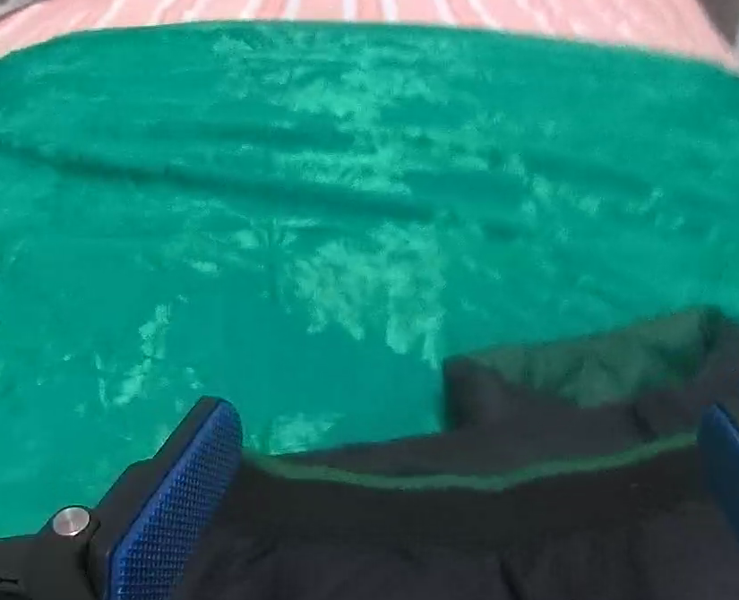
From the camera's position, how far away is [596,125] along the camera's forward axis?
643mm

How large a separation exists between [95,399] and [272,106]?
43.2 cm

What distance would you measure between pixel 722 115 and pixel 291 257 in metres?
0.708

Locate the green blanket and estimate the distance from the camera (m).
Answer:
(203, 227), 0.482 m

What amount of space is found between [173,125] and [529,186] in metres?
0.412

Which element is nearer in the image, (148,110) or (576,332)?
(576,332)

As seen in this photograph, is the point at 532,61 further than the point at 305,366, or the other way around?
the point at 532,61

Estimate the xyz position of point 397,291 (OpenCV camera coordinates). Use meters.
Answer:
(0.021, -0.007, 0.427)

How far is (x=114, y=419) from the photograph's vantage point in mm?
343

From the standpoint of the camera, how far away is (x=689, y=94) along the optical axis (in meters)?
0.760

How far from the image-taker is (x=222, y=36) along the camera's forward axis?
846mm

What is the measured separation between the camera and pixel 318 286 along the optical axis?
432mm

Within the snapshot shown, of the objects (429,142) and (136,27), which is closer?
(429,142)

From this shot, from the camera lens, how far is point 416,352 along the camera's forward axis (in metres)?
0.384

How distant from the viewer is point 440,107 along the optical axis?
0.661 meters

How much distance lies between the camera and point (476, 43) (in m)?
0.860

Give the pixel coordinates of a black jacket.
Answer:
(490, 585)

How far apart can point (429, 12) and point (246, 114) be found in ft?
1.845

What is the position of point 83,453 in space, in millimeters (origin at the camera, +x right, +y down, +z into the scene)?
(-193, 104, 323)
